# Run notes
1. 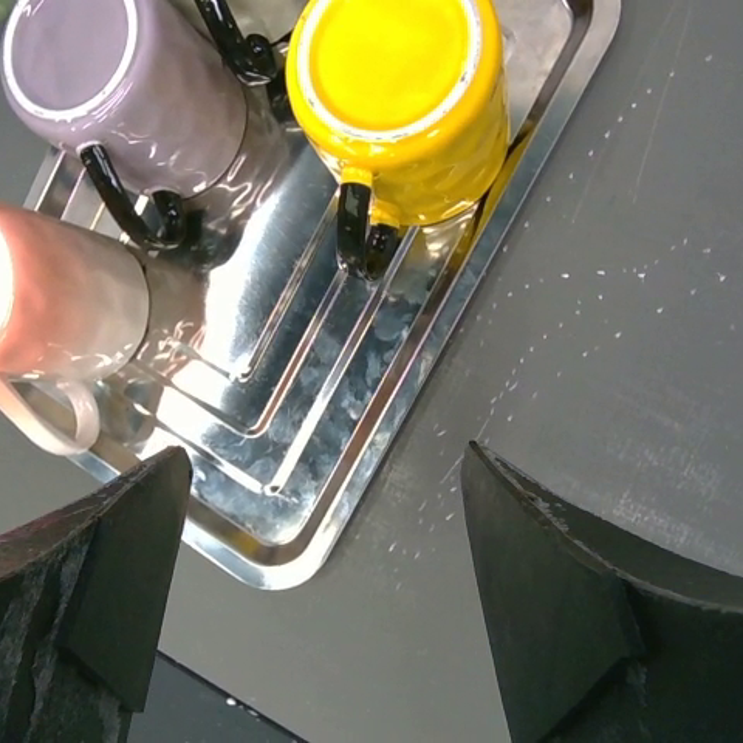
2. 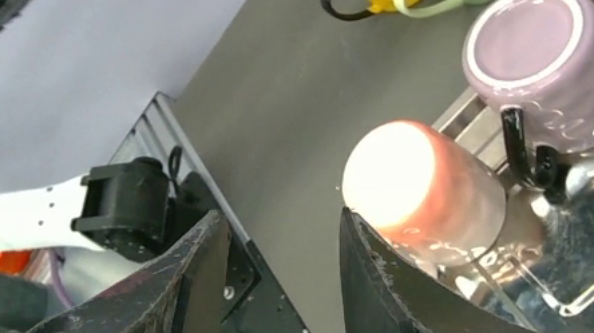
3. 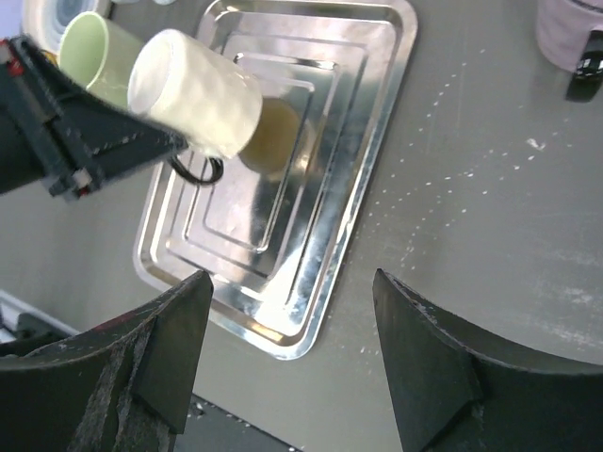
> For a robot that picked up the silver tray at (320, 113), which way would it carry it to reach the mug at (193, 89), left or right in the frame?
left
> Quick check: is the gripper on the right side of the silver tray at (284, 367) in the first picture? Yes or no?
yes
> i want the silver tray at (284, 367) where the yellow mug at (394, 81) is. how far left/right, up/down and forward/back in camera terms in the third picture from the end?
right 5.0 centimeters, up 10.5 centimeters, back 9.9 centimeters
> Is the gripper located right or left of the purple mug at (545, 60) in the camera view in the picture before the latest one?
left
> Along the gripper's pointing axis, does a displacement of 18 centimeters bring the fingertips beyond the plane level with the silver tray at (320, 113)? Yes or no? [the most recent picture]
no
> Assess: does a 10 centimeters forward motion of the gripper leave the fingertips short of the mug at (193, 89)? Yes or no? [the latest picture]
yes
